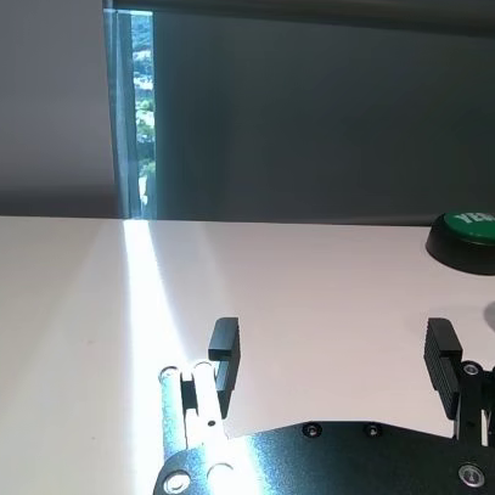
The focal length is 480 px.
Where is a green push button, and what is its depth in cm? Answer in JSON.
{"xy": [473, 241], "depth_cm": 44.1}
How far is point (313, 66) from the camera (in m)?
0.938
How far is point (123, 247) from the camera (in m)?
0.438
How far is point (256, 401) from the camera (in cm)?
27.6
